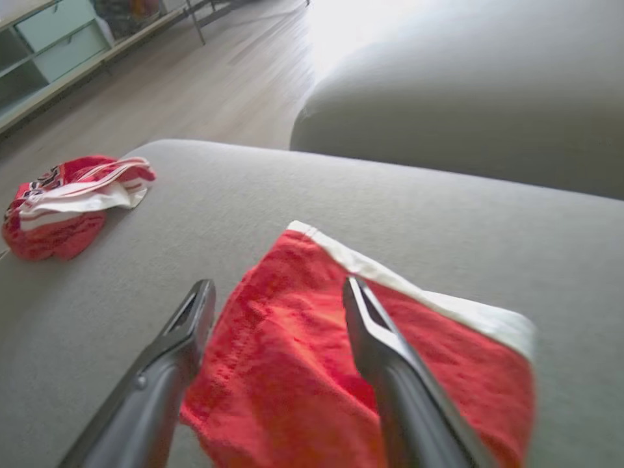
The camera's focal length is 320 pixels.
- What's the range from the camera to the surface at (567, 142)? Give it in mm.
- ~371 mm
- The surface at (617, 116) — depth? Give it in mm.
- ~356 mm
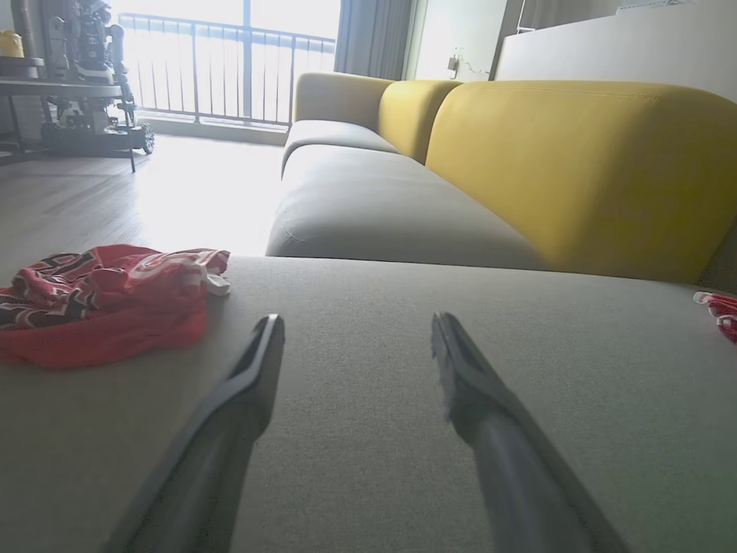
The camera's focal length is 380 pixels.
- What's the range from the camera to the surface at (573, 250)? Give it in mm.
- ~744 mm
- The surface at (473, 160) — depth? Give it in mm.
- ~1156 mm
